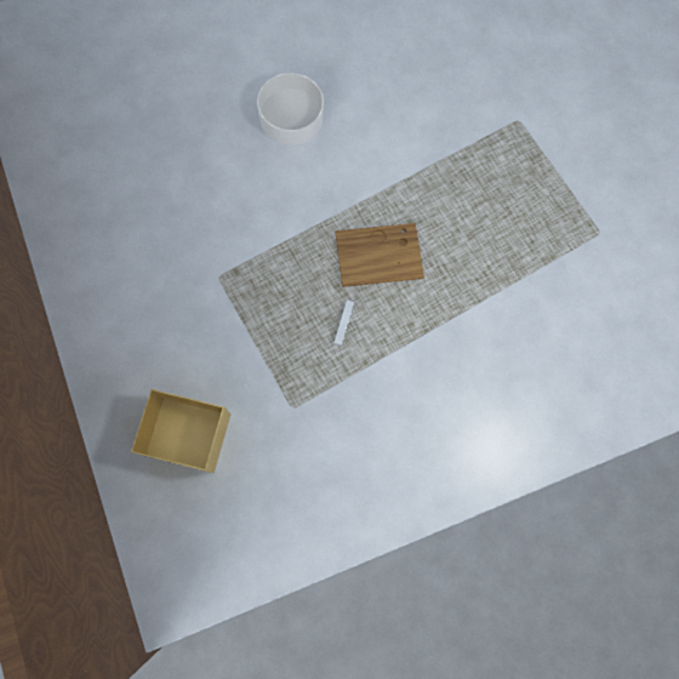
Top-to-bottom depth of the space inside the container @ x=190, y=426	8 centimetres
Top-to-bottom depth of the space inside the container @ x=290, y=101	4 centimetres
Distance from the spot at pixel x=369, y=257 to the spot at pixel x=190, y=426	40 centimetres
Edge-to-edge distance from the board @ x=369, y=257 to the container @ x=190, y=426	28 centimetres
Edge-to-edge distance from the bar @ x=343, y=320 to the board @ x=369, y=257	3 centimetres
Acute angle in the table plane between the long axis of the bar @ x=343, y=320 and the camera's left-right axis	74 deg
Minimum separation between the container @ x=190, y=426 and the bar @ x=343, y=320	20 centimetres
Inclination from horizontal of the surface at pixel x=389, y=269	0 deg
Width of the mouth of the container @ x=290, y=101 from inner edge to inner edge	11 centimetres
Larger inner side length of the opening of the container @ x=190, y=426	11 centimetres
